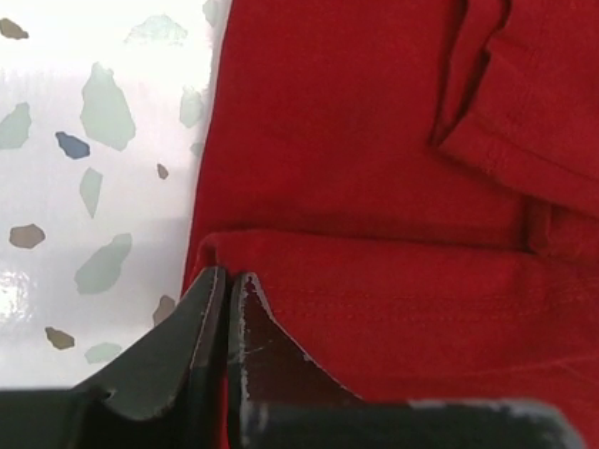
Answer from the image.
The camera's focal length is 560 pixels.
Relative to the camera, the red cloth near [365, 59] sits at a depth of 176 mm.
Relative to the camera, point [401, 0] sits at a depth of 177 mm.
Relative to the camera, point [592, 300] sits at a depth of 183 mm.
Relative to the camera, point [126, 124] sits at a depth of 170 mm.
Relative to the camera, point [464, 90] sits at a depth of 186 mm.
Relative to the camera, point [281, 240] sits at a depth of 172 mm.
